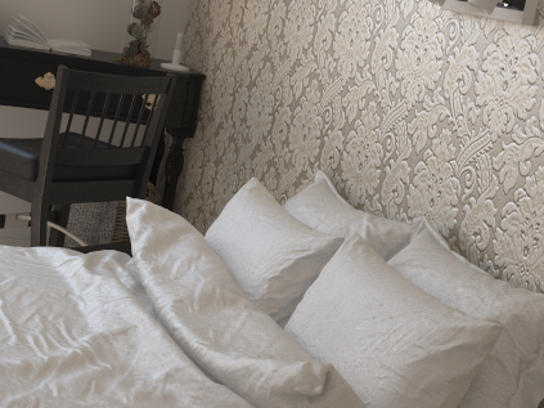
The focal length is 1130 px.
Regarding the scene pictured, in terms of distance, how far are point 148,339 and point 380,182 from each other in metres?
0.85

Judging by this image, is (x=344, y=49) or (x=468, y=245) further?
(x=344, y=49)

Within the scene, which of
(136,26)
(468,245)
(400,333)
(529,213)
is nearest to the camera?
(400,333)

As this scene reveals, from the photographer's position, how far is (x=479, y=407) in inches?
75.5

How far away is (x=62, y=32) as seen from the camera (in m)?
4.14

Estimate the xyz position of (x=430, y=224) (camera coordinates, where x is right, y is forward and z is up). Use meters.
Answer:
(0.33, 2.38, -0.04)

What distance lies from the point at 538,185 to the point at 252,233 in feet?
2.30

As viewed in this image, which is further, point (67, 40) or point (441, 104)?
point (67, 40)

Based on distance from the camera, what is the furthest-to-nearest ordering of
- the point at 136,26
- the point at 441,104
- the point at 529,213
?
the point at 136,26 → the point at 441,104 → the point at 529,213

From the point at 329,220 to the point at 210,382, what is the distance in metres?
0.76

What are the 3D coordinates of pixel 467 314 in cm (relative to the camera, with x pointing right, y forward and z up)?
(34, 201, -19)

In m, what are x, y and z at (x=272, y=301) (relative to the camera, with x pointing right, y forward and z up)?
(0.00, 2.39, -0.20)

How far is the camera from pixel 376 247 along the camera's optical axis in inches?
96.8

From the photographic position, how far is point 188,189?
406 centimetres

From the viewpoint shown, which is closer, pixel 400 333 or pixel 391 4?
pixel 400 333

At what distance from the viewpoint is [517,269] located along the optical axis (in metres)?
2.16

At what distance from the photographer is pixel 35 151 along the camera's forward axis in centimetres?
328

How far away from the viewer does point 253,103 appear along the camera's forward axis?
3539 millimetres

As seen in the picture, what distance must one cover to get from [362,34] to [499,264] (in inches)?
34.7

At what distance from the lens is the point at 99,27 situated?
4178 mm

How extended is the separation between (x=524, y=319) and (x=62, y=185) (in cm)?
172

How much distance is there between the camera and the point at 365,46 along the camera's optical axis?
285 cm

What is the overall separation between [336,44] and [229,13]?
35.7 inches
